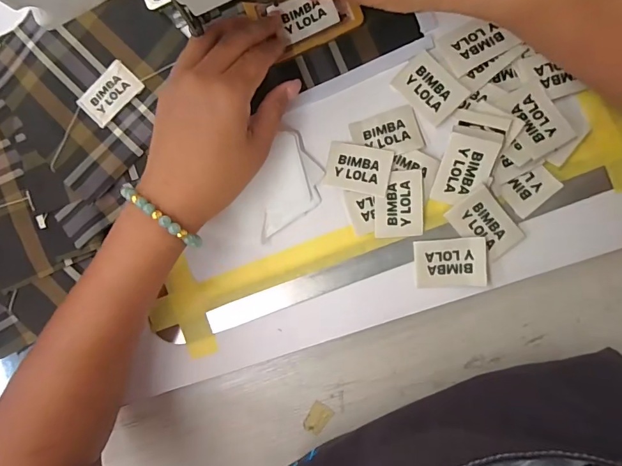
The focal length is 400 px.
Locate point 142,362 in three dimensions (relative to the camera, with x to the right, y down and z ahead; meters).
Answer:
(-0.135, 0.104, 0.325)

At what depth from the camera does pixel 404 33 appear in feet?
1.00

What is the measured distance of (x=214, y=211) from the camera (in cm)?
27.6

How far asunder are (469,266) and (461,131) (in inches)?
3.75

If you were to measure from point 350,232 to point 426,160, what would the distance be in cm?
7.6

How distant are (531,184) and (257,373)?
0.25m

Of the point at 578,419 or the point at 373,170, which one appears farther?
the point at 373,170

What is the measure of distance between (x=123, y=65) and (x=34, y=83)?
0.08 meters

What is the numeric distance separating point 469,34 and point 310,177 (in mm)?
153

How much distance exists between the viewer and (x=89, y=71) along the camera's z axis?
338 millimetres

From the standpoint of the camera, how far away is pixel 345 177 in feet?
1.00

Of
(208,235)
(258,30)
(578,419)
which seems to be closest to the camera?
(578,419)

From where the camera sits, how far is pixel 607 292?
0.30m

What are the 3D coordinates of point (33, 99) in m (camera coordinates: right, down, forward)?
(-0.232, -0.112, 0.339)

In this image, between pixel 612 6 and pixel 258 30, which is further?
pixel 258 30

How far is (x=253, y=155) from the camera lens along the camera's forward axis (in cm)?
27.6

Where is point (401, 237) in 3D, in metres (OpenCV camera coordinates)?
(0.066, 0.003, 0.297)

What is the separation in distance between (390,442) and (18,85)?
0.40m

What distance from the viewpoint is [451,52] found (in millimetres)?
294

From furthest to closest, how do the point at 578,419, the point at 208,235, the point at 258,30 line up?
1. the point at 208,235
2. the point at 258,30
3. the point at 578,419

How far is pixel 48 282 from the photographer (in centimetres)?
33.2

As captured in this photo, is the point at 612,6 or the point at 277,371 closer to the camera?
the point at 612,6

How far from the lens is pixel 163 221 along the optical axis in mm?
254
